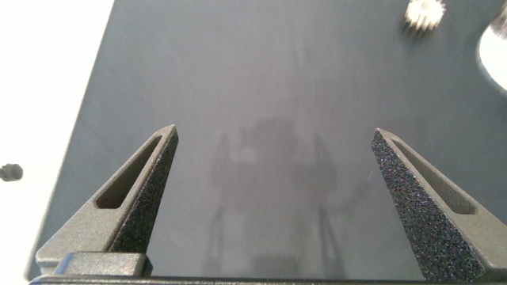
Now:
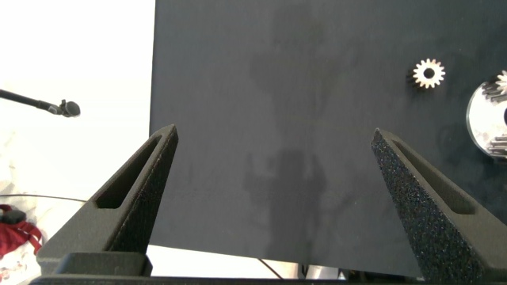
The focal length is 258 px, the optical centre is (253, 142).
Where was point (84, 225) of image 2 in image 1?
on the gripper
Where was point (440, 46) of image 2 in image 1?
out of view
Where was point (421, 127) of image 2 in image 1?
[432, 74]
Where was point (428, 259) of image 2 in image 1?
on the gripper
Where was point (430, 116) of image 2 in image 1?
[439, 63]
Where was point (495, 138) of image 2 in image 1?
out of view
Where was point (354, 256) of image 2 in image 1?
[388, 267]
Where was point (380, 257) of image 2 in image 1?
hidden
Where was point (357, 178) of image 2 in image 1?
[366, 140]
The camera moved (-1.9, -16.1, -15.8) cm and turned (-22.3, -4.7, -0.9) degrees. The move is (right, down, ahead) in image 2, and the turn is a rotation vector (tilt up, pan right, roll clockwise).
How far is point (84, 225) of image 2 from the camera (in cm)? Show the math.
Same point in image 1: it moves with the camera, so can't triangulate
Depth ≈ 7.0 cm
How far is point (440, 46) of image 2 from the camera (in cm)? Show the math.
Same point in image 1: out of view, so can't triangulate
Depth ≈ 38.7 cm
